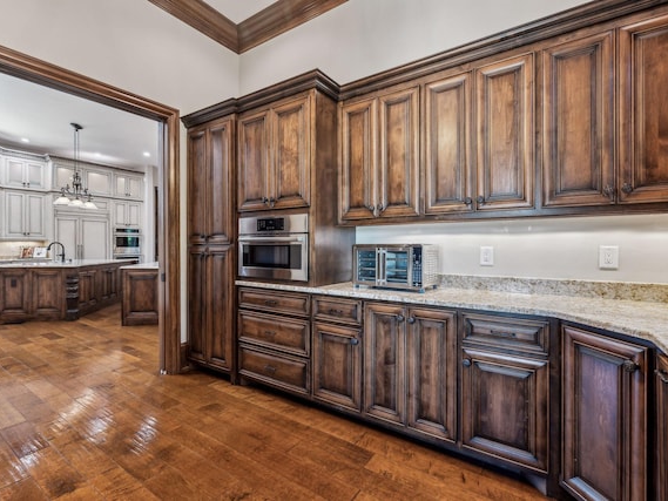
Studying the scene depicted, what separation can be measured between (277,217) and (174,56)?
1.89 meters

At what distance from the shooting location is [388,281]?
2259 millimetres

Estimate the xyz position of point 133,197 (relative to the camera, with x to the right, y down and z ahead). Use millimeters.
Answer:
(-4915, -1293, 8458)

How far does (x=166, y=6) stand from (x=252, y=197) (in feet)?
6.28

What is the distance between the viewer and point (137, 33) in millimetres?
2867

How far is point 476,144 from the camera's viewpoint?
2078 mm

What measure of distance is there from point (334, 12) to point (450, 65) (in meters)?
1.52

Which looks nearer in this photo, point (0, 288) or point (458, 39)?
point (458, 39)

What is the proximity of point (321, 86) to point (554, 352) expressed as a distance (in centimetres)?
215

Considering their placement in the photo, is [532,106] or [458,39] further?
[458,39]

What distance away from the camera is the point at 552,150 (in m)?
1.87

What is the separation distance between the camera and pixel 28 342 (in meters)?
4.09

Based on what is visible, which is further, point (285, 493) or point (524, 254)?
point (524, 254)

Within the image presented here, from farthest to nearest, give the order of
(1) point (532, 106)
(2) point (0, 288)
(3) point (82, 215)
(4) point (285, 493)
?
(3) point (82, 215)
(2) point (0, 288)
(1) point (532, 106)
(4) point (285, 493)

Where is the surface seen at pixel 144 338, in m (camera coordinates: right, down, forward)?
(-2.32, 1.08, 4.25)

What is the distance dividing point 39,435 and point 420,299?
7.89 ft

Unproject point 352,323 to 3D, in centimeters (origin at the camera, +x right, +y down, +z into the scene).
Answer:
(12, 46, 220)

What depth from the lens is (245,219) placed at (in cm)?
282

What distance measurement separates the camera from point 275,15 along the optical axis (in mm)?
3351

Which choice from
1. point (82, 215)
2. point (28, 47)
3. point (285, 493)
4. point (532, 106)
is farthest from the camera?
point (82, 215)

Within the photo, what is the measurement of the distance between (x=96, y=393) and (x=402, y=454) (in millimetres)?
2324

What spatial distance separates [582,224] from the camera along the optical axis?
2038mm

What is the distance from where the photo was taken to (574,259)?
206 cm
